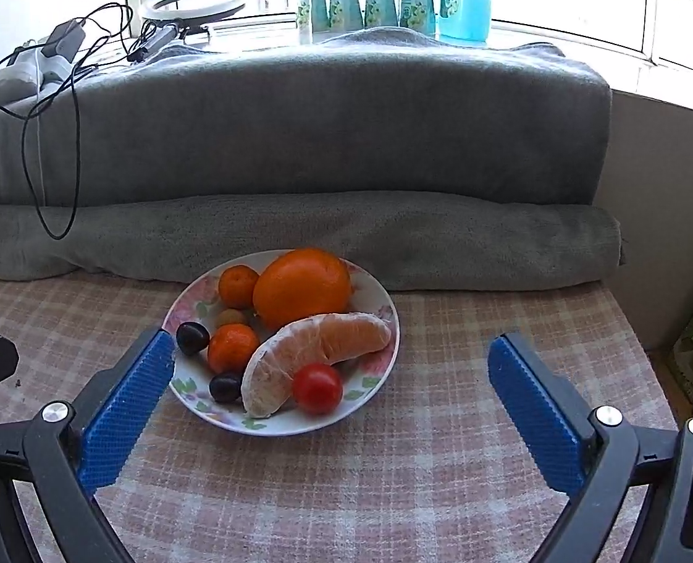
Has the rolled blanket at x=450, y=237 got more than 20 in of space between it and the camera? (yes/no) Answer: No.
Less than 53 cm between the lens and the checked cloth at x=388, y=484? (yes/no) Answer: Yes.
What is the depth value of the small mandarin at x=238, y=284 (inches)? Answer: 11.5
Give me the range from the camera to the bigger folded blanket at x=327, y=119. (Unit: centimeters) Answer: 29.5
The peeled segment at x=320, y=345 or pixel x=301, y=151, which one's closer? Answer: peeled segment at x=320, y=345
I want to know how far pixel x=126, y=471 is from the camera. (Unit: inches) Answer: 8.2
